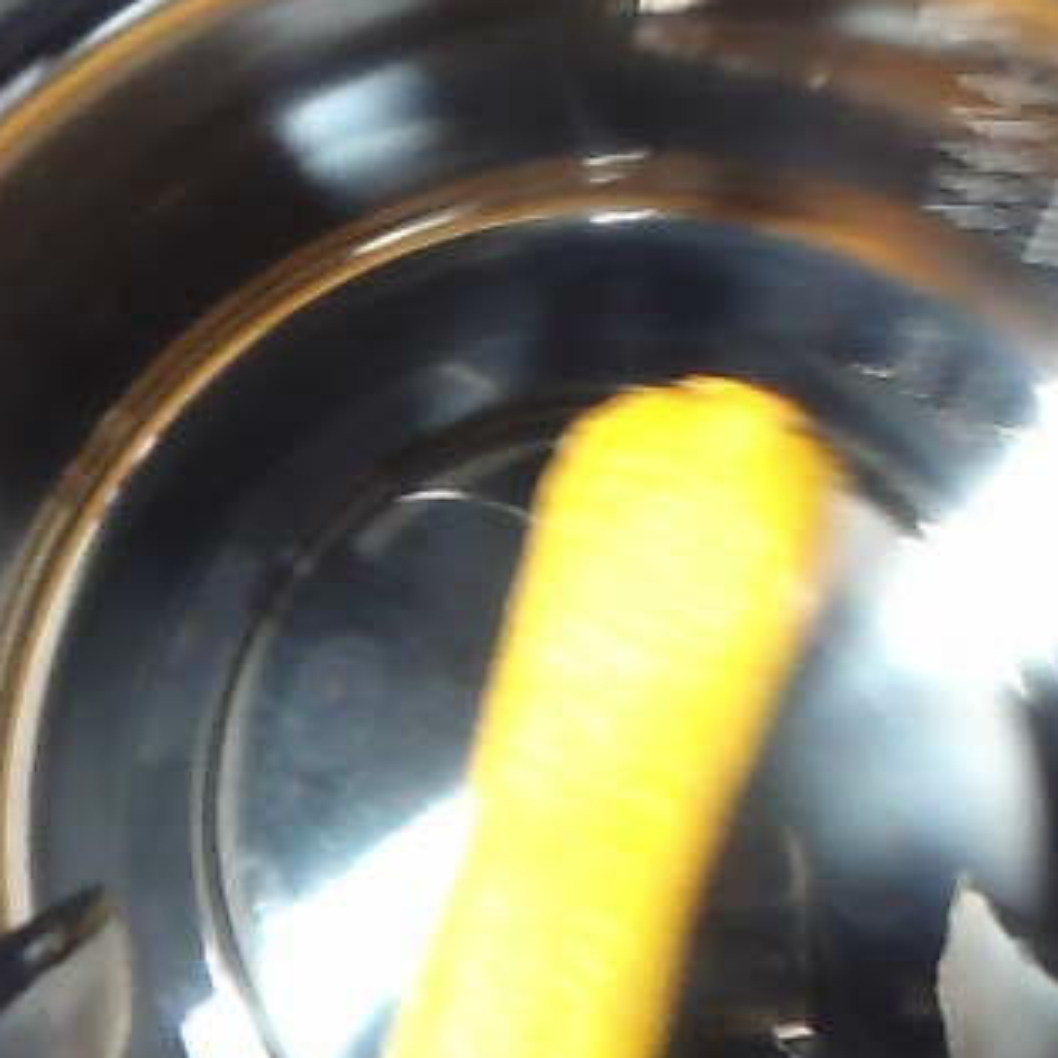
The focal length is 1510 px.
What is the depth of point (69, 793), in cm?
24.8
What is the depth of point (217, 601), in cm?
26.3
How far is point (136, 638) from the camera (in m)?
0.255
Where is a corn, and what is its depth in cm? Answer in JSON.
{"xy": [662, 601], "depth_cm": 19.6}
